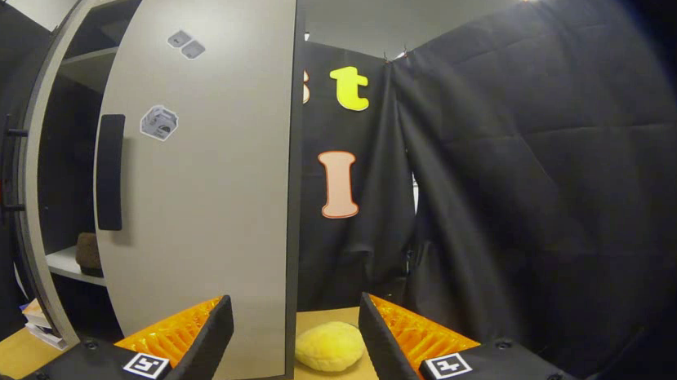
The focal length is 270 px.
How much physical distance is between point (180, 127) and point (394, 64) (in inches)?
52.00

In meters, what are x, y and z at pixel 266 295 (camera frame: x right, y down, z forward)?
(-0.092, 0.163, 0.316)

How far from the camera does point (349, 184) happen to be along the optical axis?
112.9cm

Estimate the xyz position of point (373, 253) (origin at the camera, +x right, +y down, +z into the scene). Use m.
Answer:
(0.168, 0.328, 1.167)

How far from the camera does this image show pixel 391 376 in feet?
0.256

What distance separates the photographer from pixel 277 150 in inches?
12.28

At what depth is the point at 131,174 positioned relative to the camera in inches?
8.42

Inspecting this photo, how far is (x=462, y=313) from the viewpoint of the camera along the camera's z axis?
2.471 ft

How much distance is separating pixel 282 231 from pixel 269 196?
55 mm

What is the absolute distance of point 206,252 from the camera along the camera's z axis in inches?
10.56

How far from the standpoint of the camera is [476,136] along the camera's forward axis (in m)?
0.816

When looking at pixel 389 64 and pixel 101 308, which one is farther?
pixel 389 64

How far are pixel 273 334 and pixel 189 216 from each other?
23.7 centimetres

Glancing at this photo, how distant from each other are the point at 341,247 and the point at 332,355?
0.662 metres

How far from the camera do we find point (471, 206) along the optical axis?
0.830 m

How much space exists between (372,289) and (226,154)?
1080mm

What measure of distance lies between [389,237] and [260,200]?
918mm

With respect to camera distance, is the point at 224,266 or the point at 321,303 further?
the point at 321,303

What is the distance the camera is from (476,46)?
758mm

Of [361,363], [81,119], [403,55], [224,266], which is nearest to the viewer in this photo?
[224,266]

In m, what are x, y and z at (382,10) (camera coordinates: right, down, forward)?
(0.287, -1.085, 1.071)

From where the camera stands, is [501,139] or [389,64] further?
[389,64]

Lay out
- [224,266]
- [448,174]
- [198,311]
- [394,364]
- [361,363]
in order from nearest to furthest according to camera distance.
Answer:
[394,364]
[198,311]
[224,266]
[361,363]
[448,174]
